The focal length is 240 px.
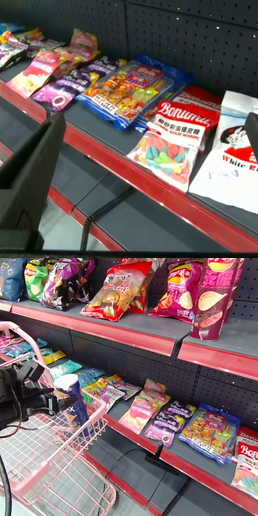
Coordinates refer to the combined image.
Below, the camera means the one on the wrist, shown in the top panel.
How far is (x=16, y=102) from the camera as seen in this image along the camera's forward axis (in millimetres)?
653

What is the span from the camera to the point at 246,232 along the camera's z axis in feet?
1.135

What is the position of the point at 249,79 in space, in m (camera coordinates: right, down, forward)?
(0.269, -0.109, 0.518)

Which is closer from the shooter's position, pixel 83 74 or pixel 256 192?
pixel 256 192

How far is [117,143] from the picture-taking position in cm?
48.6

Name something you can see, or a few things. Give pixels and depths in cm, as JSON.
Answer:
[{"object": "candy bags", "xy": [169, 140], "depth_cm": 44.6}]

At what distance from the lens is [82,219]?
831 mm

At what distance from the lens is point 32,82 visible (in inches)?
25.44

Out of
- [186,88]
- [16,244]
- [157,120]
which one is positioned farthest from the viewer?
[186,88]

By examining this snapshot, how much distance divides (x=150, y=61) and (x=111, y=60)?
13.5 cm

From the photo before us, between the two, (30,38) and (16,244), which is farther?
(30,38)

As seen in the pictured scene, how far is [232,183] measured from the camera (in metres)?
0.379

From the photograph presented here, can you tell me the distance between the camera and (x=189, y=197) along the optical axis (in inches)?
15.40

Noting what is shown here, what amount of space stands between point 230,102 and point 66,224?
2.430 ft

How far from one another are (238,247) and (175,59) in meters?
0.446

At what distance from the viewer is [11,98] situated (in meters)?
0.667

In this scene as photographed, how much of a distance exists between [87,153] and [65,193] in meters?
0.441

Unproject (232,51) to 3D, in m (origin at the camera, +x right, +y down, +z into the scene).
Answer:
(0.226, -0.167, 0.506)
